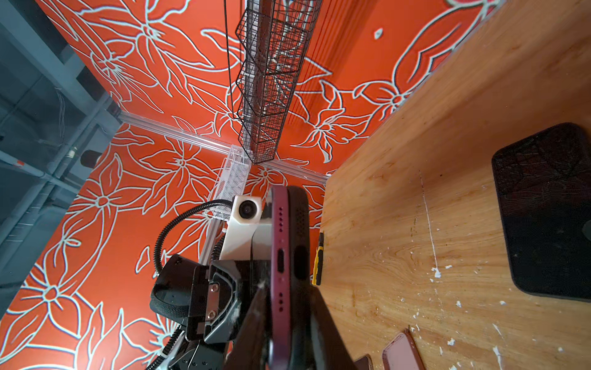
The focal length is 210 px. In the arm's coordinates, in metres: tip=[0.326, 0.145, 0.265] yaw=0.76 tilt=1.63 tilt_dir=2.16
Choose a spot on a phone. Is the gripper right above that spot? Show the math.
Phone: at (401, 357)
Where the gripper would land: (286, 297)
Gap right in the picture ≈ -0.199 m (measured parallel to the ground, though from here the point appears right of the landing spot)
Gap up in the picture ≈ 0.157 m (measured parallel to the ground, though from here the point appears below the landing spot)
Picture right, in the arm's axes = (cos(yaw), sin(yaw)) = (cos(0.76), sin(0.76)) = (0.725, 0.689)
Picture up, in the arm's axes = (-sin(yaw), cos(yaw)) = (-0.689, 0.725)
Move = gap right × picture right + gap up × picture up = -0.199 × (0.725, 0.689) + 0.157 × (-0.689, 0.725) = (-0.252, -0.023) m
Target = tip + move = (0.326, 0.145) + (-0.252, -0.023) = (0.074, 0.122) m
Distance to move = √((-0.252)² + (-0.023)²) = 0.253 m
Lined up (within 0.02 m)? 0.253 ≥ 0.02, so no
